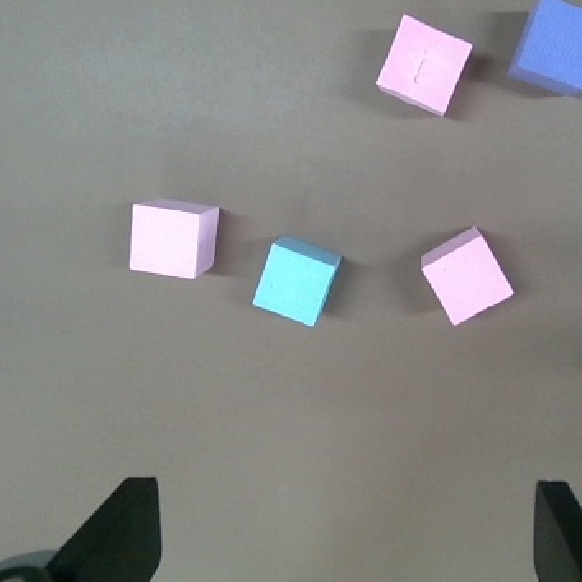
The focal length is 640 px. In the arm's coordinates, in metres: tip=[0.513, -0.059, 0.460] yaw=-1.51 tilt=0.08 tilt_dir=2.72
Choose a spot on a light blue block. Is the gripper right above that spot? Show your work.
Light blue block: pixel (300, 273)
Spot straight below the gripper: (394, 263)
Gap right in the picture ≈ -0.082 m
Gap up in the picture ≈ 0.000 m
Picture right, in the arm's axes = (cos(yaw), sin(yaw)) = (cos(-1.51), sin(-1.51)) = (0.061, -0.998)
Picture up, in the arm's axes = (-sin(yaw), cos(yaw)) = (0.998, 0.061)
Move = gap right × picture right + gap up × picture up = -0.082 × (0.061, -0.998) + 0.000 × (0.998, 0.061) = (-0.005, 0.082) m
New position = tip + move = (0.513, -0.059) + (-0.005, 0.082) = (0.508, 0.023) m
Length of the move = √((-0.005)² + 0.082²) = 0.082 m
Lined up (within 0.02 m)? 0.082 ≥ 0.02, so no
